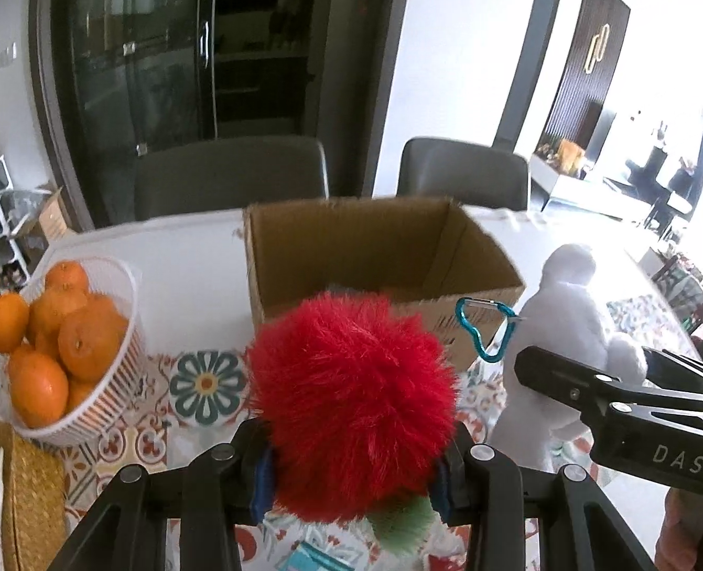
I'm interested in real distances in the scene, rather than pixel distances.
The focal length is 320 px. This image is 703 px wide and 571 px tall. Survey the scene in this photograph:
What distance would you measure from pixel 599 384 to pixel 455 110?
151.3cm

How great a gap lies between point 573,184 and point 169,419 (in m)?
2.93

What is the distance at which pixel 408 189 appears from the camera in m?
0.65

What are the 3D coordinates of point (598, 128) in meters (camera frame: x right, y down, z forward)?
(2.342, -1.568, 2.127)

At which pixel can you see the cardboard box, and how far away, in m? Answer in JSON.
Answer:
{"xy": [382, 264], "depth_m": 0.395}

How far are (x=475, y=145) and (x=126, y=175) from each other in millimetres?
1500

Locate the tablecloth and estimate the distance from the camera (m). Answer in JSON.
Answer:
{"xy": [206, 385], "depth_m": 0.318}

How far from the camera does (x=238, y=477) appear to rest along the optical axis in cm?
7.0

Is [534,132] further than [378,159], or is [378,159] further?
[534,132]

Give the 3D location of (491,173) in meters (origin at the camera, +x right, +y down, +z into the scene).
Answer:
(0.333, -0.274, 0.690)

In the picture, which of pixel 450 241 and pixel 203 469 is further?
pixel 450 241

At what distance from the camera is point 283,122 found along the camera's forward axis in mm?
2773

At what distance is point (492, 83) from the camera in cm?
118.4

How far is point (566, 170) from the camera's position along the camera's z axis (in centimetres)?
212.2

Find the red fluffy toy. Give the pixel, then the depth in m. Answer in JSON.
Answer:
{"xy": [353, 406], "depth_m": 0.077}

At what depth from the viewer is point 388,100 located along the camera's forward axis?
1201mm

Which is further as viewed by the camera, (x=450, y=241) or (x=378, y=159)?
(x=378, y=159)

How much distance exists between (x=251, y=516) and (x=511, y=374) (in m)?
0.13

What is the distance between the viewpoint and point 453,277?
374mm

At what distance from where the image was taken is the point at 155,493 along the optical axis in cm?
5.8
